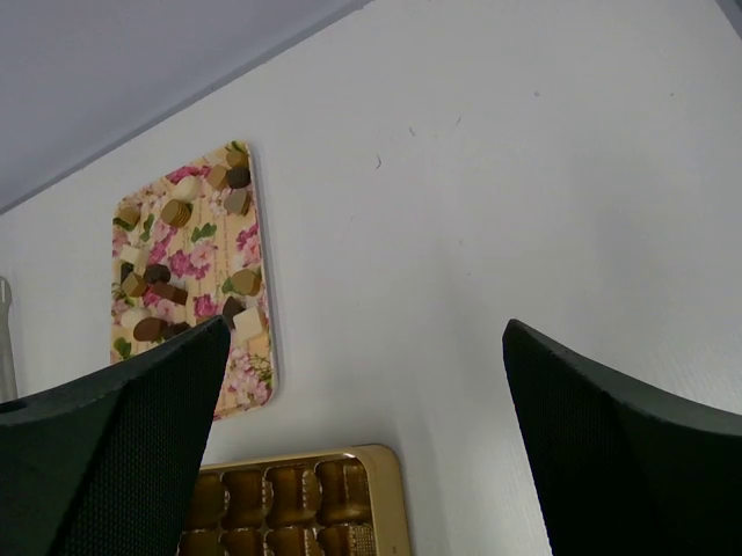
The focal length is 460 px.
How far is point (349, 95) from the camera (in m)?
0.47
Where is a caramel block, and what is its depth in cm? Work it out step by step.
Pixel: (166, 290)
Edges: (153, 286), (186, 299)
Size in pixels = √((186 − 153)² + (299 − 286)²) = 35 px
Real size ≈ 3.8 cm
Depth = focal length × real size ÷ size in pixels = 460 × 3.8 ÷ 35 = 49.9 cm
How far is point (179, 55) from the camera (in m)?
0.54
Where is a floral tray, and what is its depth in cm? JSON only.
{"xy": [217, 243], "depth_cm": 49.2}
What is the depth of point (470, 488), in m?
0.33
